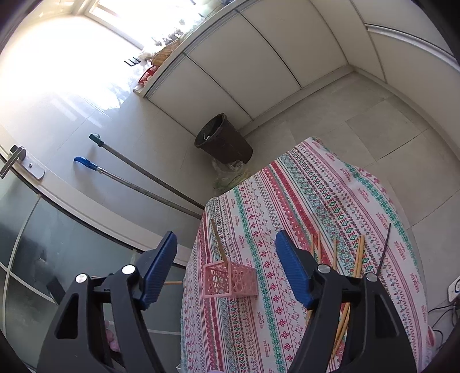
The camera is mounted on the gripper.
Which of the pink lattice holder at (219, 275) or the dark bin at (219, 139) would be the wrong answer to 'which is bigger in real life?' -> the pink lattice holder
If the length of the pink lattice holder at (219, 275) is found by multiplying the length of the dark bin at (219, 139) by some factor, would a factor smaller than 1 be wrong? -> no
